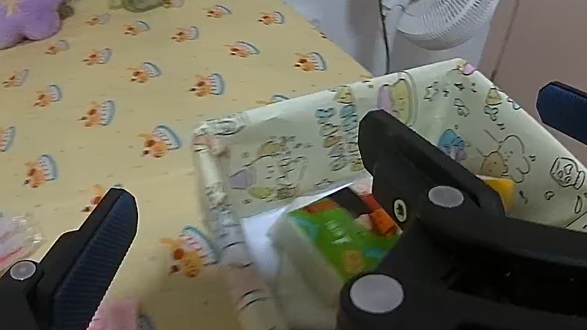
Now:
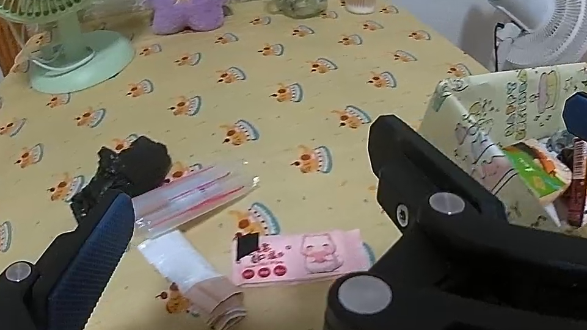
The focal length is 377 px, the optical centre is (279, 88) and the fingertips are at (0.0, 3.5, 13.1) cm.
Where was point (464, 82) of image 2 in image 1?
[241, 119]
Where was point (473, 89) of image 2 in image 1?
[256, 128]
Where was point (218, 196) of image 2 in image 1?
out of view
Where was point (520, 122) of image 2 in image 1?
[353, 151]
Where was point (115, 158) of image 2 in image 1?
out of view
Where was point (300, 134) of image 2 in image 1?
[98, 169]
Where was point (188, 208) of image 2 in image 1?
out of view
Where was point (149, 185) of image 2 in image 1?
out of view
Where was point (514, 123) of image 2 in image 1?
[344, 154]
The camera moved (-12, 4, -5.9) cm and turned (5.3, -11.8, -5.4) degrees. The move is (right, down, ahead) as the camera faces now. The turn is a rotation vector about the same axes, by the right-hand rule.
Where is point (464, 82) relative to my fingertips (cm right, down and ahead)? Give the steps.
Match in image 1: (241, 119)
Lens distortion: too large to triangulate
Depth by eye ≈ 25.3 cm
Right of the camera ≈ 13.6 cm
Down from the camera ≈ -0.4 cm
Offset = (right, down, depth) - fingertips = (13.6, -0.4, 25.3) - (0.0, 3.5, 13.1) = (13.6, -3.9, 12.2) cm
If I closed now, would that point be between the fingertips? no
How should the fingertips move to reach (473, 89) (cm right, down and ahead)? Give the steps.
Match in image 1: (256, 128)
Lens distortion: too large to triangulate
Depth by eye ≈ 25.7 cm
Right of the camera ≈ 14.6 cm
Down from the camera ≈ 0.1 cm
Offset = (right, down, depth) - fingertips = (14.6, 0.1, 25.7) - (0.0, 3.5, 13.1) = (14.6, -3.4, 12.6) cm
If I closed now, would that point be between the fingertips? no
